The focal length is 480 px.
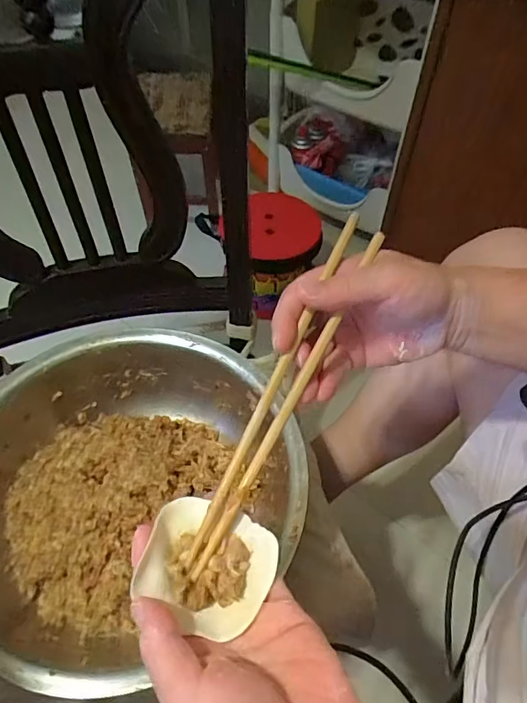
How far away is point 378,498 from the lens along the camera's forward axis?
3.156ft

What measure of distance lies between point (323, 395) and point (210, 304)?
38.6 cm

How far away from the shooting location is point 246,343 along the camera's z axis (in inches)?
26.67

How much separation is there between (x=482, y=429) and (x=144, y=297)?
43.8cm

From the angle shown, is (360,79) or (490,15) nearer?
(490,15)

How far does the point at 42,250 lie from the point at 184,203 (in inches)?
6.90

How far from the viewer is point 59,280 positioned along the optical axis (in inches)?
23.62

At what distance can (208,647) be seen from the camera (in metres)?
0.23

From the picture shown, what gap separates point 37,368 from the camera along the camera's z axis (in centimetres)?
51.0

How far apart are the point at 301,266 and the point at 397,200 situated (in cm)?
28.8

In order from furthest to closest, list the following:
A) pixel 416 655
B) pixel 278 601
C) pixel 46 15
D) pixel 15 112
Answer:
1. pixel 416 655
2. pixel 15 112
3. pixel 46 15
4. pixel 278 601

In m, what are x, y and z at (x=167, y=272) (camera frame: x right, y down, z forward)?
(-0.122, -0.100, 0.621)

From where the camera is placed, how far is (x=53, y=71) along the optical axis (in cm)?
45.0

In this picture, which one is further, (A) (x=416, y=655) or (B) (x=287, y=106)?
(B) (x=287, y=106)

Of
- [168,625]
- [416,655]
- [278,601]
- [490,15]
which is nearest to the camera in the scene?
[168,625]

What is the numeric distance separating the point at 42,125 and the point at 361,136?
1.02 metres

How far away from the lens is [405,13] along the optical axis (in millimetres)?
1136

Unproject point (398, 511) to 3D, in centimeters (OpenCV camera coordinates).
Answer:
(27.8, 32.9, 95.6)

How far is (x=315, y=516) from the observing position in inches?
20.75

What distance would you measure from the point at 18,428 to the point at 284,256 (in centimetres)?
80.2

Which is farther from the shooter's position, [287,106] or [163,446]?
[287,106]

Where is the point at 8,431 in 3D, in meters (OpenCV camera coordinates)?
(-0.266, 0.084, 0.501)

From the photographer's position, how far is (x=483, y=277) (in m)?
0.32
